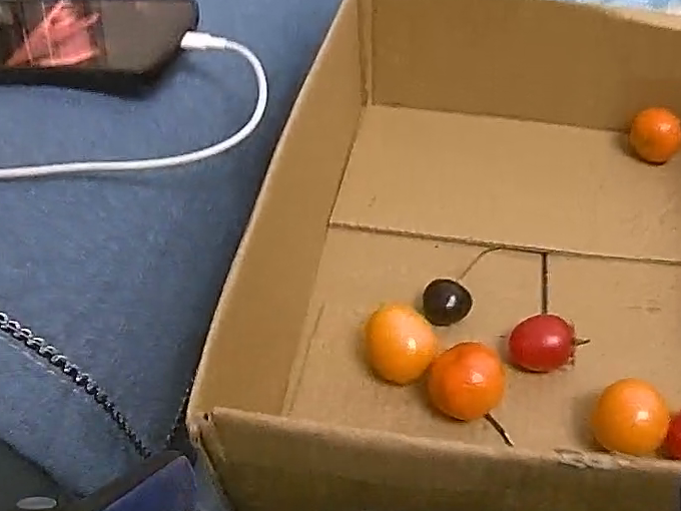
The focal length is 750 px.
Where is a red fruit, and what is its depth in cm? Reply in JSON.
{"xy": [544, 340], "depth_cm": 38.0}
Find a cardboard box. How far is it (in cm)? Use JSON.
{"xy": [455, 123], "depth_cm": 53.2}
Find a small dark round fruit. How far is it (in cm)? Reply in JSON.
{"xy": [444, 300], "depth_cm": 40.4}
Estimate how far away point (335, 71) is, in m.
0.442
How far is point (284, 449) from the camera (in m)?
0.258
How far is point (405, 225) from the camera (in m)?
0.463
